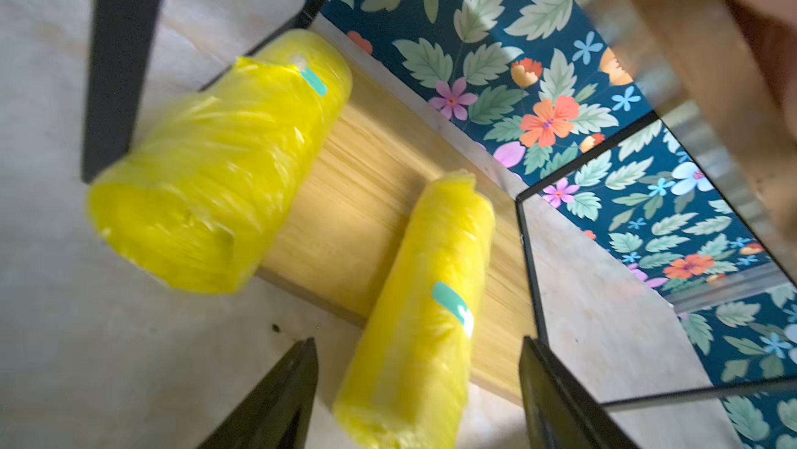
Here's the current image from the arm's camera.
How long do you think the shelved yellow roll near (190, 204) is (metres)? Leave out the unit. Answer: 0.134
